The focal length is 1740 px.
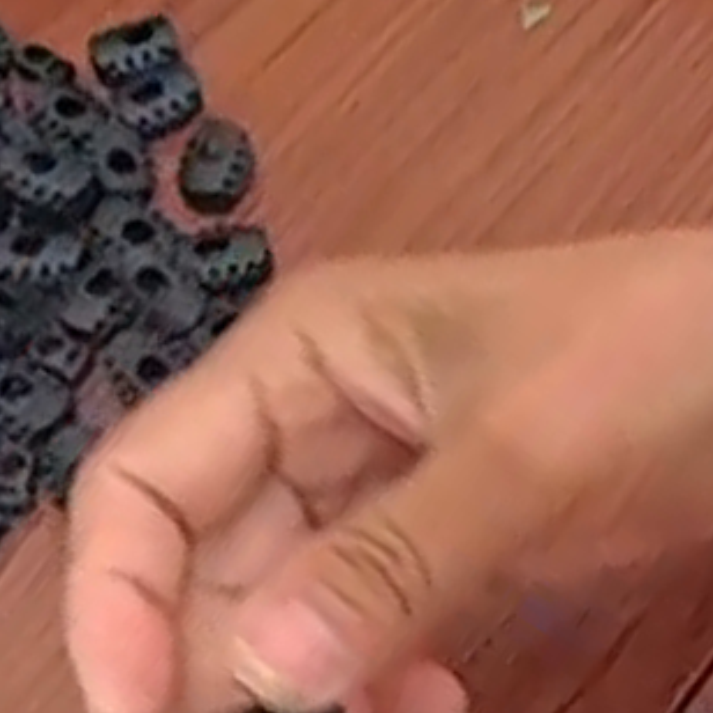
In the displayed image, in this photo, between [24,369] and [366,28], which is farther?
[366,28]

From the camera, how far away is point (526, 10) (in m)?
0.451

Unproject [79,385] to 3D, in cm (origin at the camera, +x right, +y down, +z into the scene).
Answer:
(-6.2, 0.7, 39.9)

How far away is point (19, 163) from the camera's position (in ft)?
1.380

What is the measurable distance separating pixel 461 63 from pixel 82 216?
10.4 cm

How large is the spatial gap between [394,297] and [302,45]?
0.183 metres

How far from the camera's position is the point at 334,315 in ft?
0.923

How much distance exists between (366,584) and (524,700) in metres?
0.103

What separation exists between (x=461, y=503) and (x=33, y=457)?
0.159 m

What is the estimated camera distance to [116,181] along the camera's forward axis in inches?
16.66

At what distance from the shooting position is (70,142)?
0.429m

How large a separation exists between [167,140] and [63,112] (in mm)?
27

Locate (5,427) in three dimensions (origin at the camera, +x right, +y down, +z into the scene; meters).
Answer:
(-0.078, 0.016, 0.394)

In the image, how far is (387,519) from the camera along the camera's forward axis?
0.857 feet

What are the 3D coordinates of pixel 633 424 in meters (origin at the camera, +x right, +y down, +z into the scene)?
(0.042, 0.010, 0.261)

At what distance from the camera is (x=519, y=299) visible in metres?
0.275

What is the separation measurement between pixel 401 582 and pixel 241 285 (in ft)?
0.530

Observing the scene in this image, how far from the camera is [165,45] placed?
1.459 ft

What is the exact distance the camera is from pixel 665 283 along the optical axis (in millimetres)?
276
